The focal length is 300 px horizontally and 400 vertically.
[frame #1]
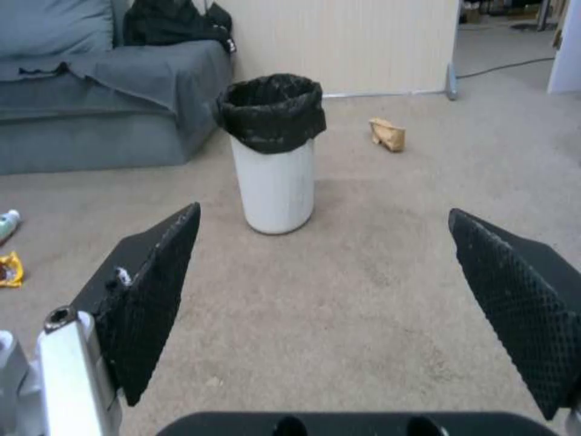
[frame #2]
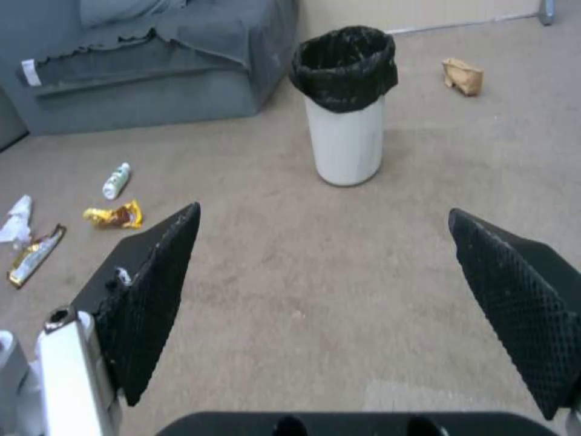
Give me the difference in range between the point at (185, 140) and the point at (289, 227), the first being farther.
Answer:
About 47 centimeters.
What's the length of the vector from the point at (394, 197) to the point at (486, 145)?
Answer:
About 31 centimeters.
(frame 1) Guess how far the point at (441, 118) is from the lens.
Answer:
About 130 centimeters.
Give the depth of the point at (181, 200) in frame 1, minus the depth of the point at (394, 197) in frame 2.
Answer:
19 centimeters.
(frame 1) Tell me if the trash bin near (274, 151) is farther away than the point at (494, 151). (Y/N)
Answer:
N.
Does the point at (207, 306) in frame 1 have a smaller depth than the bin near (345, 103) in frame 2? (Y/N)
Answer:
Y.
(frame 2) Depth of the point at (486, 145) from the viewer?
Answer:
About 83 centimeters.
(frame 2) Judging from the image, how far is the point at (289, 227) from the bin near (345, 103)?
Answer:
About 27 centimeters.
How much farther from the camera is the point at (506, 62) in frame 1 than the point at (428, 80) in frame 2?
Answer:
80 centimeters.
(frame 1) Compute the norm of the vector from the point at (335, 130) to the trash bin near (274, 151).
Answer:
About 69 centimeters.
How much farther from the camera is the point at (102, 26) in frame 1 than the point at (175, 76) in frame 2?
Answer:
19 centimeters.
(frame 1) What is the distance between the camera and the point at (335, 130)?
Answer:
About 130 centimeters.
